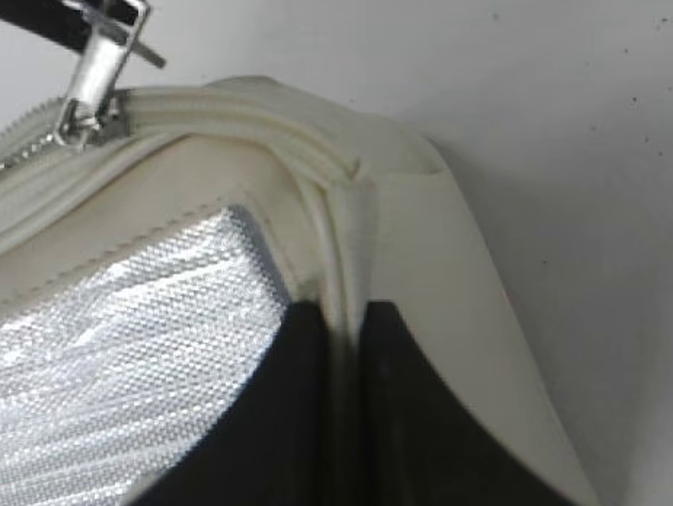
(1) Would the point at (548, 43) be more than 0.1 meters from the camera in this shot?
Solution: Yes
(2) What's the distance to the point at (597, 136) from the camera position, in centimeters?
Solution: Roughly 23.5 centimeters
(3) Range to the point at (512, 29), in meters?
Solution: Roughly 0.238 meters
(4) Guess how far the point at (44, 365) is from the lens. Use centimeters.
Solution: Roughly 16.1 centimeters
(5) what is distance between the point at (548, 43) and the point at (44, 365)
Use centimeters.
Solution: Roughly 18.1 centimeters
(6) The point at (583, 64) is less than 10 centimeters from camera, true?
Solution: No
